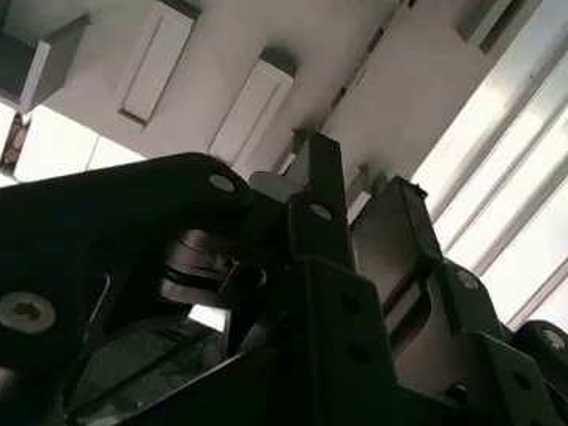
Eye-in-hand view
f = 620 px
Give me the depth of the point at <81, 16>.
Depth: 0.270 metres.
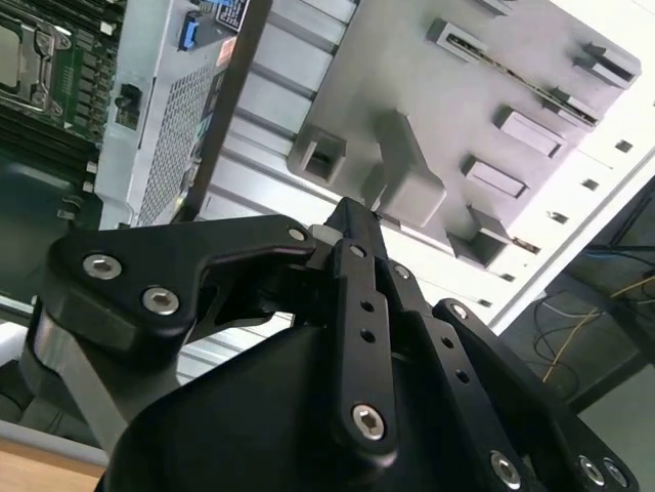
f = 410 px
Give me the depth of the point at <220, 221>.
Depth: 0.102 metres.
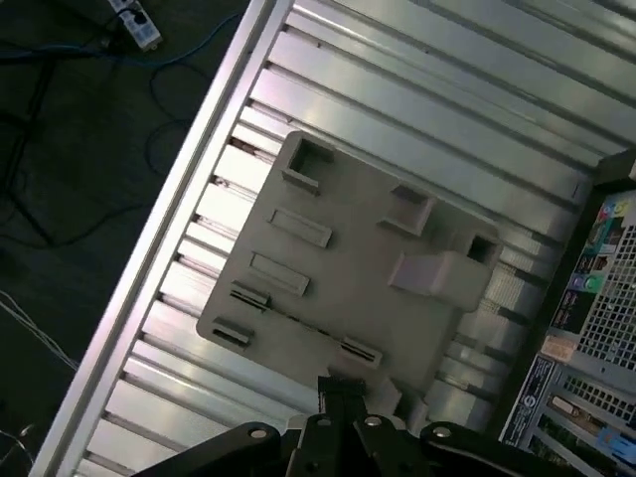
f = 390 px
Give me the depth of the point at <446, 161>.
Depth: 0.371 metres.
